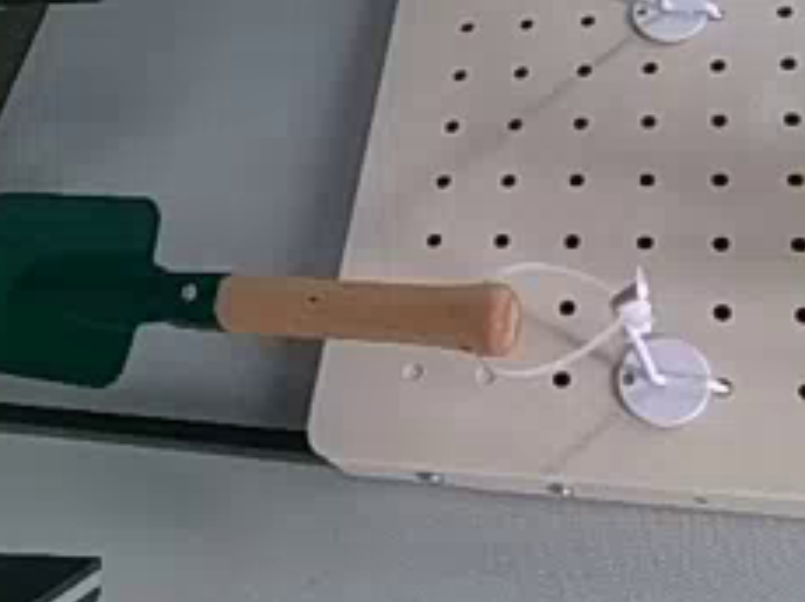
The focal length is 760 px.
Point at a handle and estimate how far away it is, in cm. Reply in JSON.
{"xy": [460, 320], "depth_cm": 20.2}
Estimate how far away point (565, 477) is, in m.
0.270
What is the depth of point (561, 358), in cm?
28.9
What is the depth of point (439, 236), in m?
0.323
